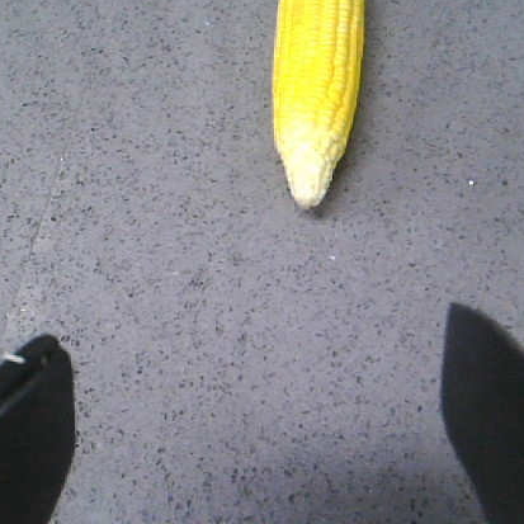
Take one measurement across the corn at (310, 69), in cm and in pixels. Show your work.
Actual size: about 4.5 cm
Endpoints: (274, 66), (359, 73)
Size in pixels = sqrt((359 - 274)^2 + (73 - 66)^2) = 85 px
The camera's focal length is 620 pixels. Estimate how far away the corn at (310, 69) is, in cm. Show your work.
Depth = focal length * actual size / size in pixels = 620 * 4.5 / 85 = 32.8 cm
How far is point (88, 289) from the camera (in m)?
0.30
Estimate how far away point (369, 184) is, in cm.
32.9
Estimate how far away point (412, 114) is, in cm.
35.5
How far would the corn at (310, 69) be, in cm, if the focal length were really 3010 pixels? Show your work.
Depth = focal length * actual size / size in pixels = 3010 * 4.5 / 85 = 159.4 cm
